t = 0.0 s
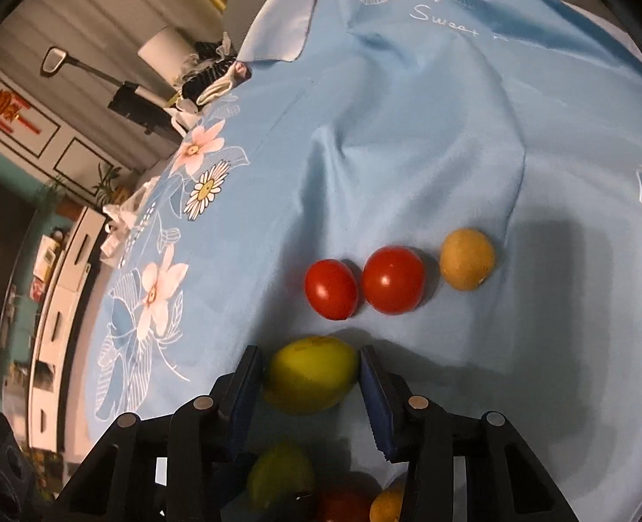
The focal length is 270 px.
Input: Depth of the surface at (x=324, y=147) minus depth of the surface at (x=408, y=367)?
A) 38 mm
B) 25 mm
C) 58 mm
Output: A) 38 mm
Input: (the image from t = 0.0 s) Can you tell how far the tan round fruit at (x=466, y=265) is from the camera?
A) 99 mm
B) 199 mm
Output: A) 99 mm
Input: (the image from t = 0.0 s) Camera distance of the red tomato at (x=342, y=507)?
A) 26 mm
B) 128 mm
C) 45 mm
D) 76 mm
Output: D) 76 mm
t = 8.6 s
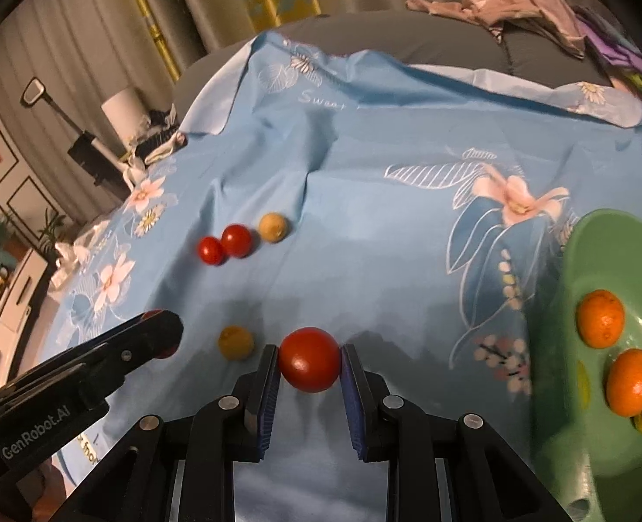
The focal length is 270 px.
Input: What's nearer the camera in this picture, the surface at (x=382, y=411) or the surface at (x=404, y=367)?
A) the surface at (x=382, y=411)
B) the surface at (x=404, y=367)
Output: A) the surface at (x=382, y=411)
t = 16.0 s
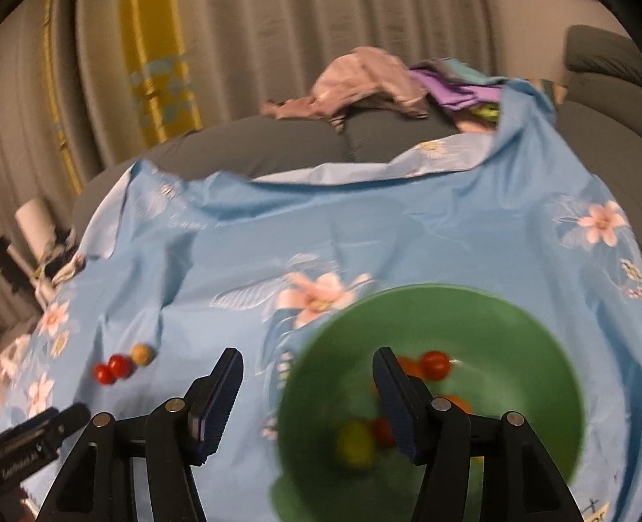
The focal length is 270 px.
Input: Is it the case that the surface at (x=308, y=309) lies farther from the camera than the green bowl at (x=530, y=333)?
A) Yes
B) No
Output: A) Yes
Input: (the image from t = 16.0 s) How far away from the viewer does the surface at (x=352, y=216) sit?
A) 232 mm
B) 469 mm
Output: B) 469 mm
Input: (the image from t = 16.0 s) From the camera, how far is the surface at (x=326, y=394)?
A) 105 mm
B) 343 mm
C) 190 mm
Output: C) 190 mm
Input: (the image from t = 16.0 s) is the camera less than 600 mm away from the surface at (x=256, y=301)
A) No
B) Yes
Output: B) Yes
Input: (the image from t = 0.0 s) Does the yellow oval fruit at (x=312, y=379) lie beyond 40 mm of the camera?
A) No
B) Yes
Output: B) Yes
